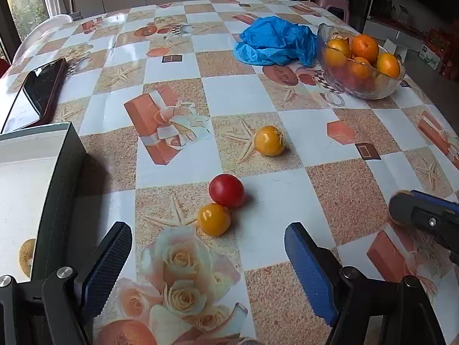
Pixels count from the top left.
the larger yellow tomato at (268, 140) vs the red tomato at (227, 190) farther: larger yellow tomato
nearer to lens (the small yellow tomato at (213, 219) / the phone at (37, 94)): small yellow tomato
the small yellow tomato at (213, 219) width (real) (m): 0.02
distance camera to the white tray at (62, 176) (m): 0.14
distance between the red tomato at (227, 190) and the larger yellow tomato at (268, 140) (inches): 2
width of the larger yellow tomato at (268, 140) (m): 0.02
